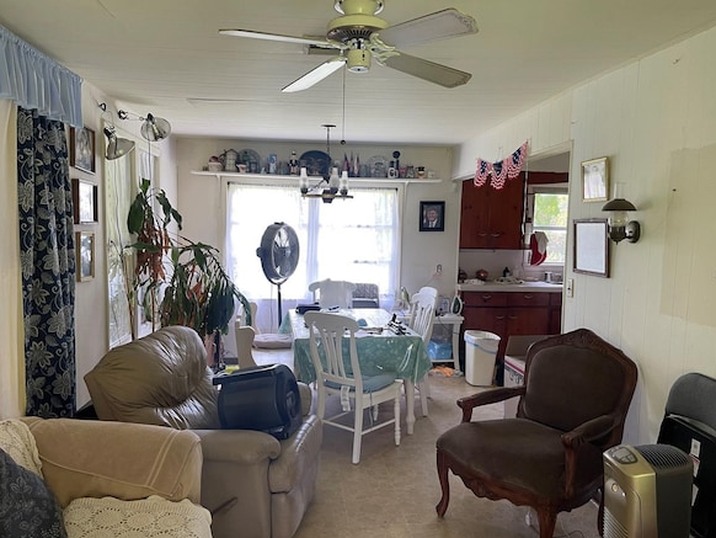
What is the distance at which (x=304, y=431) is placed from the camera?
8.44ft

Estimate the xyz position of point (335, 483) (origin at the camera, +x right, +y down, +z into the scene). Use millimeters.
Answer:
(-131, 1236, 3020)

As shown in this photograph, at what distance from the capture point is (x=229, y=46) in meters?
2.44

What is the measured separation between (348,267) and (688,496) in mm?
4249

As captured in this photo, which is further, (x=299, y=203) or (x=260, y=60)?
(x=299, y=203)

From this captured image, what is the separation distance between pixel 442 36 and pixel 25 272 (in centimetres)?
207

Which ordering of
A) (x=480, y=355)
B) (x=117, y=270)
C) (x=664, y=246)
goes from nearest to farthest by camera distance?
(x=664, y=246) → (x=117, y=270) → (x=480, y=355)

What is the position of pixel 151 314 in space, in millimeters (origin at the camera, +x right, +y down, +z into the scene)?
(-1600, 354, 4101)

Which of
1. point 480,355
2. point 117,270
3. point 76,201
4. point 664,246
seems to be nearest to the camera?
point 664,246

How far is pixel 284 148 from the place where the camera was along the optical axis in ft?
18.4

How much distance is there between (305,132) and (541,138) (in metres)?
2.25

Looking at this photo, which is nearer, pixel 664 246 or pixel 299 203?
pixel 664 246

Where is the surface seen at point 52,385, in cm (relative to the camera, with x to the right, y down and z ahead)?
(-151, 58, 262)

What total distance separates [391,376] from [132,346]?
5.83 feet

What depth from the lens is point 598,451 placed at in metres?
2.35

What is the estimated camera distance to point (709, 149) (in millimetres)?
2119

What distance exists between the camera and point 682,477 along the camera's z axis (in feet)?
5.76

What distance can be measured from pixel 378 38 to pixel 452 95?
162cm

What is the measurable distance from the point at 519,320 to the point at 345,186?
2622 mm

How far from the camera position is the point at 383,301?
570 cm

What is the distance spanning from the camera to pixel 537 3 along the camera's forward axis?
74.8 inches

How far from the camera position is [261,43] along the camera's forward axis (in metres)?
2.40
